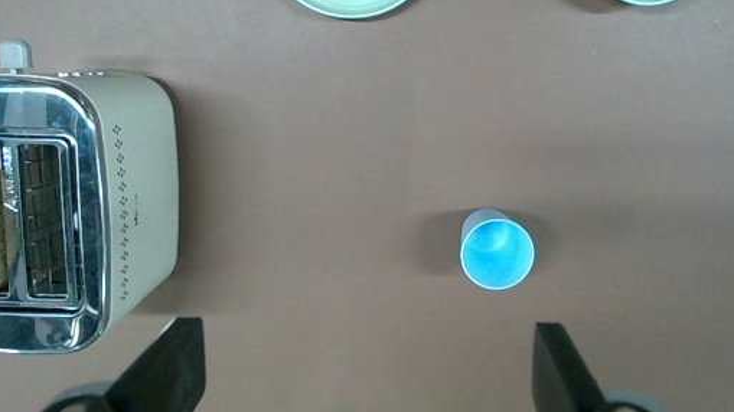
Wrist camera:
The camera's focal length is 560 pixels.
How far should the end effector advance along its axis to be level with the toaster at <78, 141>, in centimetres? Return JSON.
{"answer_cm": 31.5}
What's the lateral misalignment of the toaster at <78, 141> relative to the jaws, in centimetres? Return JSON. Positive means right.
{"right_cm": -27.0}
